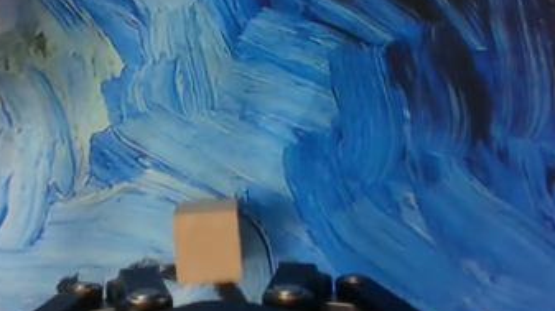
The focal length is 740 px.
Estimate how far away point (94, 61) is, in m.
0.345
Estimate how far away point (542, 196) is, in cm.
35.1
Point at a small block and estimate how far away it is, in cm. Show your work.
Position in the image: (209, 259)
Endpoints: (204, 202), (211, 284)
Size in the image = √((211 − 204)² + (284 − 202)²) = 82 px
Physical size ≈ 3.5 cm
Distance from the camera = focal length × physical size ÷ size in the image = 740 × 3.5 ÷ 82 = 31.6 cm
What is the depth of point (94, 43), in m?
0.346
